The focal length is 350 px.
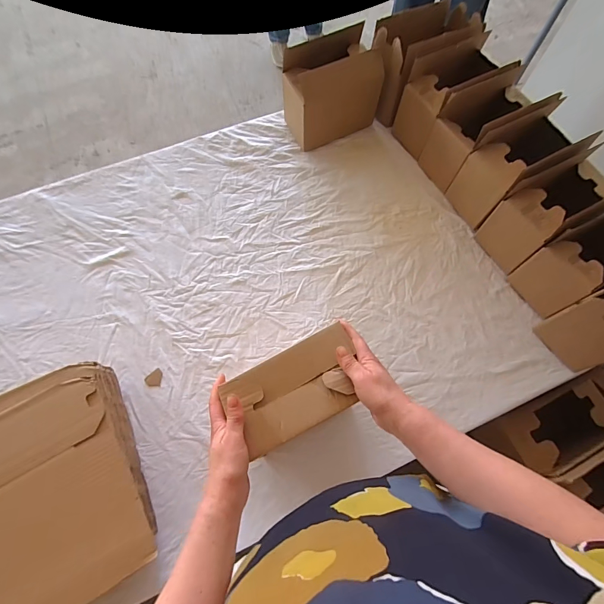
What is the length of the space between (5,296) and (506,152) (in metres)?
1.003

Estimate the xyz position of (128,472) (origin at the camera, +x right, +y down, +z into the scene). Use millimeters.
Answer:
(-250, 247, 511)

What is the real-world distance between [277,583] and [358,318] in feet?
1.575

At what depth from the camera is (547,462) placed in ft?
2.225

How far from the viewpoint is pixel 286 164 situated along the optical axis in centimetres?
83.5

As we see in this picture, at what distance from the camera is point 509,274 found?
28.55 inches

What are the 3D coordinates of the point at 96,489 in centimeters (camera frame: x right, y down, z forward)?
(-27.5, 25.2, 47.4)

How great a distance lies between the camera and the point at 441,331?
696 mm

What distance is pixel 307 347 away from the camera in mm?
490

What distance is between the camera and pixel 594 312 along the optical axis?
560 millimetres

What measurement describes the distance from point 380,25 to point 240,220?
1.653ft

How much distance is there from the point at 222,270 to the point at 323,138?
40.8cm

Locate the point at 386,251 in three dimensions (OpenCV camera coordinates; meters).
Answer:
(0.180, -0.108, 0.758)

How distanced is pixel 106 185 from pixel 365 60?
628 millimetres

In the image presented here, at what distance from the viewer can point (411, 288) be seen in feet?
2.388

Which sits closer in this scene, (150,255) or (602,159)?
(150,255)

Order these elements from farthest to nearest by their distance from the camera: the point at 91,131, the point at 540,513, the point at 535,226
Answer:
the point at 91,131, the point at 535,226, the point at 540,513

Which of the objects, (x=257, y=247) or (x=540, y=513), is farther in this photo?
(x=257, y=247)

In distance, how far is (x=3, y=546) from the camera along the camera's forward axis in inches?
17.68

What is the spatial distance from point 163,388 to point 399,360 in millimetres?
441

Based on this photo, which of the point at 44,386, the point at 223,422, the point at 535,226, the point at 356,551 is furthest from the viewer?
the point at 535,226

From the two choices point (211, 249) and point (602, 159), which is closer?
point (211, 249)

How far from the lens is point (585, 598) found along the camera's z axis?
0.728ft
